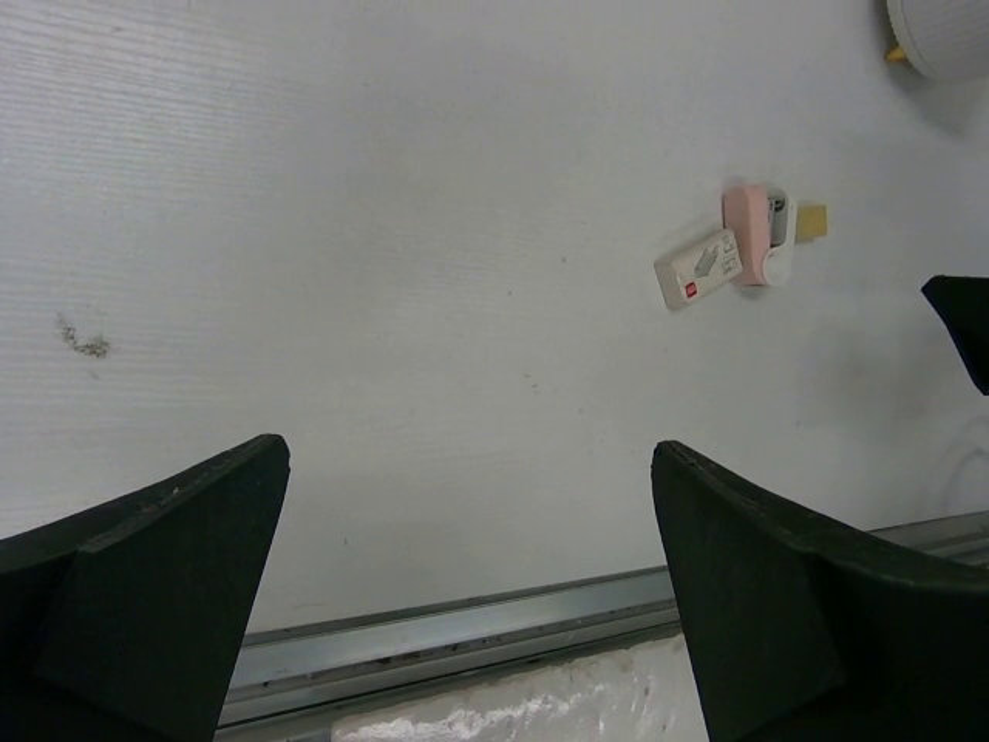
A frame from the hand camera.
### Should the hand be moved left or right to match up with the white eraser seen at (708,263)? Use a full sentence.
Measured against the claw, the white eraser seen at (708,263) lies right.

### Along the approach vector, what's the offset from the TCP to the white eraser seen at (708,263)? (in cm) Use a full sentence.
Depth-wise, along the approach, the white eraser seen at (708,263) lies in front of the fingers by 20.9 centimetres.

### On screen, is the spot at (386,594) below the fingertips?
Yes.

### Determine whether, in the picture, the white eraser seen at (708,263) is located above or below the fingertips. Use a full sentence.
In the picture, the white eraser seen at (708,263) is above the fingertips.

